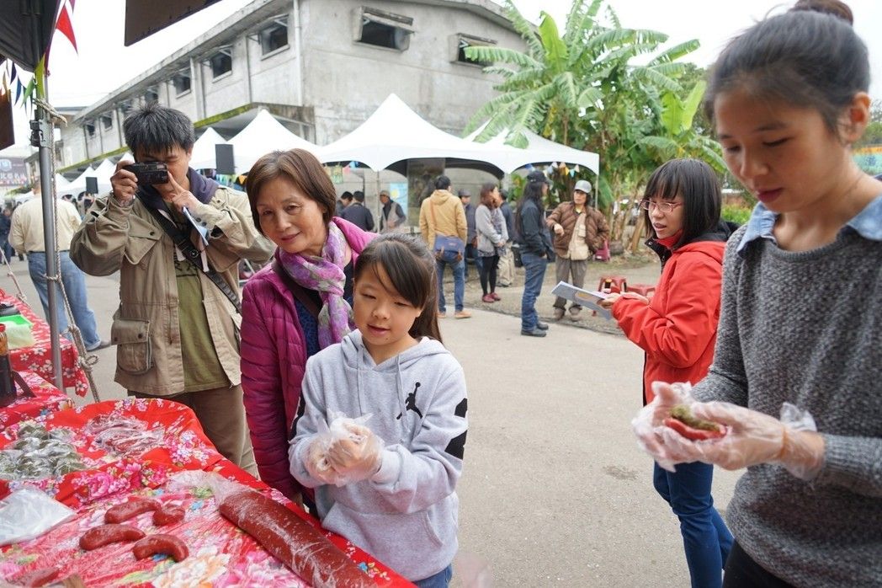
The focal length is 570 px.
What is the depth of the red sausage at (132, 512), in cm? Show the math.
Endpoints: (104, 522), (159, 502)
Actual size ~ 16.5 cm
Size in pixels = sqrt((159 - 104)**2 + (522 - 502)**2) = 59 px
Distance from the camera = focal length * actual size / size in pixels = 570 * 16.5 / 59 = 159.4 cm
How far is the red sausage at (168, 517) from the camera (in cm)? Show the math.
Endpoints: (152, 517), (185, 513)
Actual size ~ 9.3 cm
Size in pixels = sqrt((185 - 152)**2 + (517 - 513)**2) = 33 px
Distance from the camera = focal length * actual size / size in pixels = 570 * 9.3 / 33 = 160.6 cm
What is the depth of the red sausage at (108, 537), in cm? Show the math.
Endpoints: (79, 546), (144, 532)
Actual size ~ 17.6 cm
Size in pixels = sqrt((144 - 79)**2 + (546 - 532)**2) = 66 px
Distance from the camera = focal length * actual size / size in pixels = 570 * 17.6 / 66 = 152.0 cm
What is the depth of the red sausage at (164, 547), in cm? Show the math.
Endpoints: (132, 548), (189, 551)
Actual size ~ 14.2 cm
Size in pixels = sqrt((189 - 132)**2 + (551 - 548)**2) = 57 px
Distance from the camera = focal length * actual size / size in pixels = 570 * 14.2 / 57 = 142.0 cm
